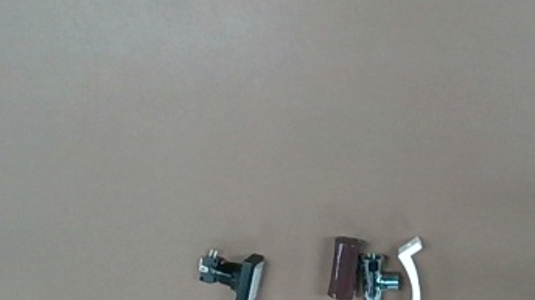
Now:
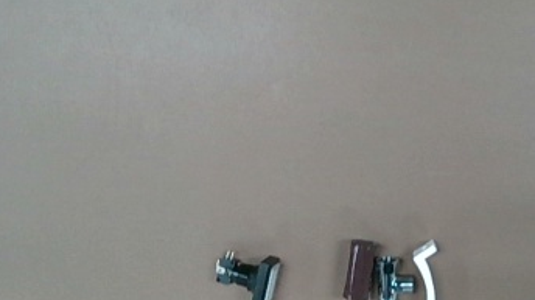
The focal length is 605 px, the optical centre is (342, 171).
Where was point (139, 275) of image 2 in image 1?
[121, 275]
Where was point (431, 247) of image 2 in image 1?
[416, 244]
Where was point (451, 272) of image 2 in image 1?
[437, 269]
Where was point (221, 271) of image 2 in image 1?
[204, 270]
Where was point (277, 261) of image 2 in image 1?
[261, 260]
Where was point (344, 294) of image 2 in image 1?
[329, 292]
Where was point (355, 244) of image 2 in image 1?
[339, 242]
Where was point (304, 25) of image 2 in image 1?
[285, 19]
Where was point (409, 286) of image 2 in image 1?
[395, 284]
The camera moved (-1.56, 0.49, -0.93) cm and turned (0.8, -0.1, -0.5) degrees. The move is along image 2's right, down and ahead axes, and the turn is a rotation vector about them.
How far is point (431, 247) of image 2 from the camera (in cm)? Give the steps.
Match in image 1: (416, 244)
Lens distortion: small
Corrected for the turn = (416, 244) rotated by (-0.8, 0.1, 0.5) degrees = (417, 253)
Parallax in x = 417 - 431 = -14 px
Pixels from centre = 417 - 342 = 75 px
Depth = (focal length × move right - pixels from centre × move ahead) / parallax = (605 × (-1.56) - 75 × (-0.93)) / (-14) = (-943.8 - (-69.75)) / (-14) = -874.05 / (-14) = 62.4 cm
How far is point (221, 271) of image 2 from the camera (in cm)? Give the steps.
Match in image 1: (204, 270)
Lens distortion: small
Corrected for the turn = (204, 270) rotated by (-0.8, 0.1, 0.5) degrees = (204, 277)
Parallax in x = 204 - 221 = -17 px
Pixels from centre = 204 - 342 = -138 px
Depth = (focal length × move right - pixels from centre × move ahead) / parallax = (605 × (-1.56) - (-138) × (-0.93)) / (-17) = (-943.8 - 128.34) / (-17) = -1072.14 / (-17) = 63.1 cm
